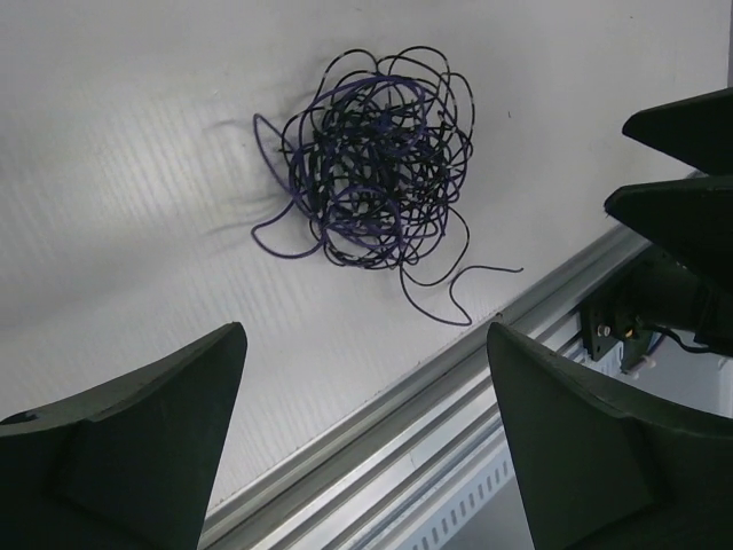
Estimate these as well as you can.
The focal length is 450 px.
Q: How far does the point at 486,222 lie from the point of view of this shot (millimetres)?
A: roughly 332 millimetres
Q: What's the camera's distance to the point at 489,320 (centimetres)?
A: roughly 35.6 centimetres
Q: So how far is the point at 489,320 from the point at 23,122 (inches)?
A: roughly 12.1 inches
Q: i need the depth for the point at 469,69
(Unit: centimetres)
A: roughly 29.7 centimetres
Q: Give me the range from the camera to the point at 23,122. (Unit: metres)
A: roughly 0.171 metres
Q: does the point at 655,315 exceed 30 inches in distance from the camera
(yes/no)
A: no
